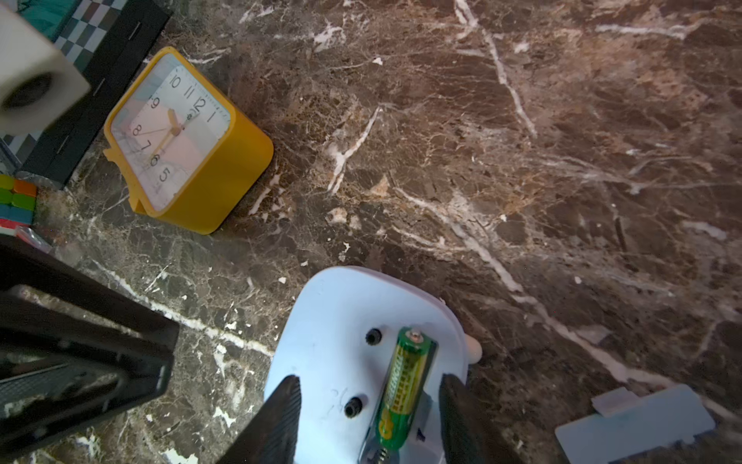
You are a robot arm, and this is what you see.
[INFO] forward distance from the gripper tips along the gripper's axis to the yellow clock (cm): 15.4
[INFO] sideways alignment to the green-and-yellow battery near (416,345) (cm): right 1.9
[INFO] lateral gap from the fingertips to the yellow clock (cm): left 14.7
